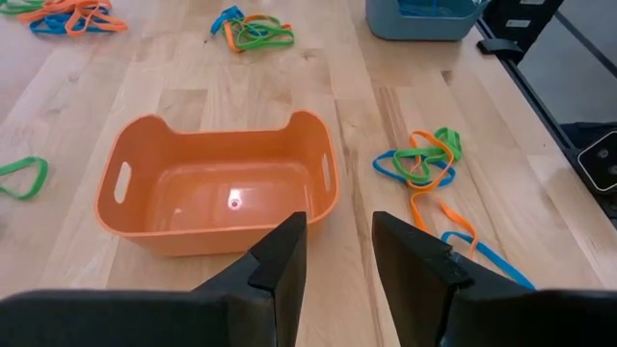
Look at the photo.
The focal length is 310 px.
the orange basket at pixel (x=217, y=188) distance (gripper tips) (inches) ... 7
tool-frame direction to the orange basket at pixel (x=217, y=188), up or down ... down
